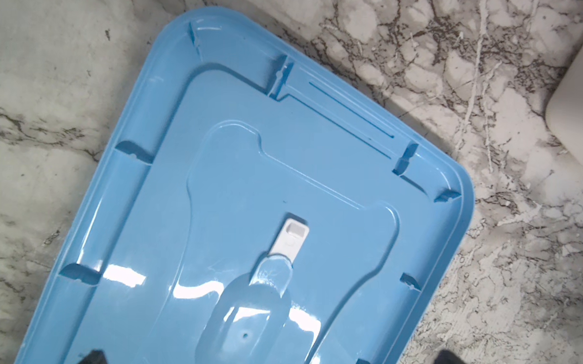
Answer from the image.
So is pixel column 412, row 179 further from the camera than 12cm, would you say? Yes or no?
Answer: Yes
Verify: pixel column 382, row 151 has smaller depth from the camera than pixel column 90, row 158. Yes or no?
Answer: No
Can you tell how far pixel column 59, row 62 is from the camera?
Answer: 16.3cm
What distance is pixel column 207, row 266 from the camera at?
Answer: 20.7cm
How far away does pixel column 146, row 199 sit from the point where this was shot?
Answer: 18.6cm
Please report the distance between the lens and pixel column 165, row 228.
Answer: 19.3cm
